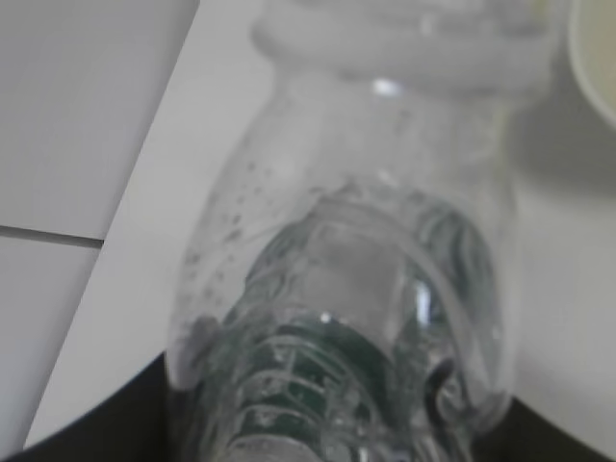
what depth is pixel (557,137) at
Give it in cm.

Close to 20.1 cm.

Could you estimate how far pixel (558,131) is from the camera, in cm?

Maybe 20.1 cm.

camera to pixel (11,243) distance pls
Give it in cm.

Estimated at 34.0 cm.

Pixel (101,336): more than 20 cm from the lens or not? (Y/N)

Y.

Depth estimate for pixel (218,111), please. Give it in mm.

About 335 mm.

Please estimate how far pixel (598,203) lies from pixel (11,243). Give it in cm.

Roughly 36.0 cm in a straight line.

